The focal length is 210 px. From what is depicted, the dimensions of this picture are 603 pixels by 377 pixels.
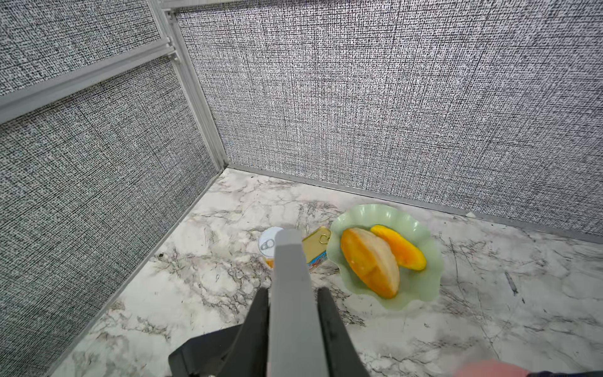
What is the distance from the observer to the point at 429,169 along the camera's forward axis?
534mm

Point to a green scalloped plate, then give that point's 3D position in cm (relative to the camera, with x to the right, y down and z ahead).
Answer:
(425, 277), at (26.4, 17.6, 42.4)

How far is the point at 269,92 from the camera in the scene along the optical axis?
1.889ft

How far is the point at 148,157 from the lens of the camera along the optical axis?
57.5cm

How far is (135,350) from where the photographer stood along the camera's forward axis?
42.1cm

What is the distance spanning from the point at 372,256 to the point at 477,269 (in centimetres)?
25.1

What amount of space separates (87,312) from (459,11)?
956mm

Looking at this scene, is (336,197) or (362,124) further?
(336,197)

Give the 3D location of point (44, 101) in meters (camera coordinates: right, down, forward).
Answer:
(-0.447, -0.137, 0.376)

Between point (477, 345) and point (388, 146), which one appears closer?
point (477, 345)

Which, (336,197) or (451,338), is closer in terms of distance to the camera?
(451,338)

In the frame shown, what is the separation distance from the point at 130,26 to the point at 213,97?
230mm

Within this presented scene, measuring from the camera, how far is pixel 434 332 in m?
0.390

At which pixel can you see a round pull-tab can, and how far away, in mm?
(268,243), 481 mm

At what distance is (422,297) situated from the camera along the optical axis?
1.282ft

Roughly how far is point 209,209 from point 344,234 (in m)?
0.419

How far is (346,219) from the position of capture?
20.24 inches

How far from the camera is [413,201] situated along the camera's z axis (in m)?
0.597

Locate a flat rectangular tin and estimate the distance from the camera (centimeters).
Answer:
[314, 244], 48.1 centimeters

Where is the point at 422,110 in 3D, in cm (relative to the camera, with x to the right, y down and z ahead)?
(28.0, -14.8, 45.9)
